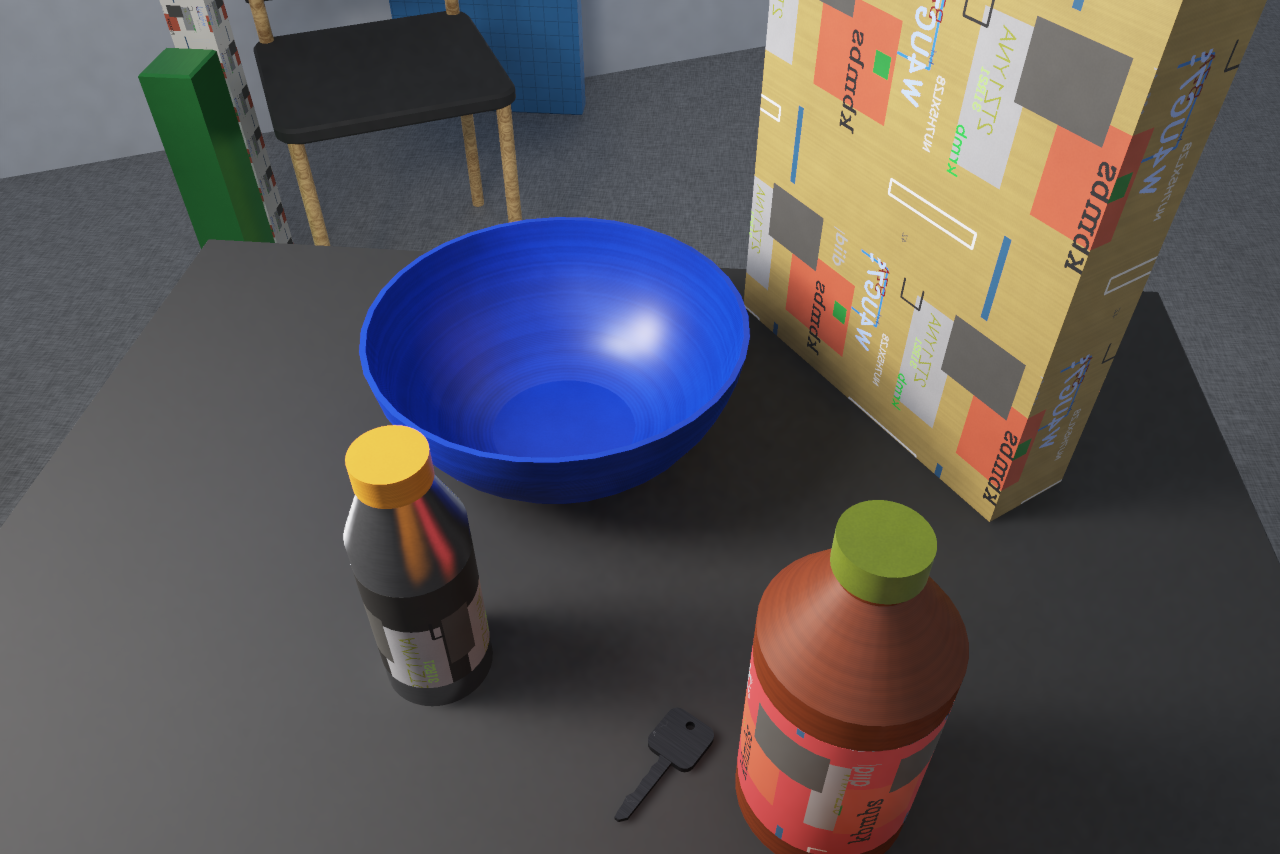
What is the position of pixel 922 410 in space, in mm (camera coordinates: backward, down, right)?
(-525, -9, 148)

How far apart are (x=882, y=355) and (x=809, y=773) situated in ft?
0.86

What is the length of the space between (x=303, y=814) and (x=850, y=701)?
0.23 meters

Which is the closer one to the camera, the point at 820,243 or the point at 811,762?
the point at 811,762

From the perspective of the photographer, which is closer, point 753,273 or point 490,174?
point 753,273

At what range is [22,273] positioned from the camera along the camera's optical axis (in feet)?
7.30

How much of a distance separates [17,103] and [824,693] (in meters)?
2.76

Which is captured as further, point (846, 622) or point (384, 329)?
point (384, 329)

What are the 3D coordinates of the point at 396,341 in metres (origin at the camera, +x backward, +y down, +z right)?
(-0.534, -0.045, -0.130)

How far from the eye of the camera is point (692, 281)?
0.56 m

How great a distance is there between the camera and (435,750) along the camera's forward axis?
424 millimetres

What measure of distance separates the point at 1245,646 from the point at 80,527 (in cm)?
56.8

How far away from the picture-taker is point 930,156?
45.2cm

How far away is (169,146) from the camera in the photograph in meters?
1.64

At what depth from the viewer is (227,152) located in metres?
1.68

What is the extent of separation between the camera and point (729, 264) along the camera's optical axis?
2.24 m

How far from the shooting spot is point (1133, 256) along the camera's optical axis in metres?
0.42

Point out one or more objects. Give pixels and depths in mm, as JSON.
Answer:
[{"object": "bottle", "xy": [415, 569], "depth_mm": 374}, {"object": "bowl", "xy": [556, 355], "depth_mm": 593}]
